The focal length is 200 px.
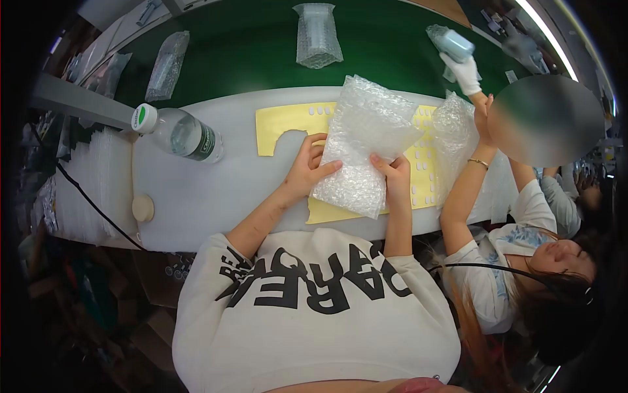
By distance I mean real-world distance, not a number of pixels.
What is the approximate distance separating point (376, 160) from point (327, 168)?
3.48 inches

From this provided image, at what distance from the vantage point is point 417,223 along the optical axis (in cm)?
41.8

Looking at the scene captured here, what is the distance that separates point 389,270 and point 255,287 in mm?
197

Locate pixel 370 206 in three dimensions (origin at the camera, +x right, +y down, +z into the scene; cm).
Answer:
(7.5, 1.2, 30.9)

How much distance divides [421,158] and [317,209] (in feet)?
0.836

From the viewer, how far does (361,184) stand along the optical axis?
1.039ft

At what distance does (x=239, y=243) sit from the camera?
12.52 inches

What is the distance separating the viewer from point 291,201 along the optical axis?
12.73 inches

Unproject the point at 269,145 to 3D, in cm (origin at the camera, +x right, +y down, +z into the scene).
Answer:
(-10.2, -10.2, 36.8)

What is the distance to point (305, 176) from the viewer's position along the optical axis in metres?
0.317

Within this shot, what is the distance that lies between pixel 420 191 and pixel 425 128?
0.148m

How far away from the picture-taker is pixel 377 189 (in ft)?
1.046

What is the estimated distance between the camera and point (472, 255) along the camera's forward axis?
31.0 centimetres

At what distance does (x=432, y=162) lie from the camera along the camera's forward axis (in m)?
0.402

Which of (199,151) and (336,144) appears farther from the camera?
(336,144)

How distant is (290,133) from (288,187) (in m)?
0.121

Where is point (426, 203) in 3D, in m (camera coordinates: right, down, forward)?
(0.233, 0.011, 0.410)

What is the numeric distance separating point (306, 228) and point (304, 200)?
0.054 m

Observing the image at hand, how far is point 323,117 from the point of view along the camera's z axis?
0.377m
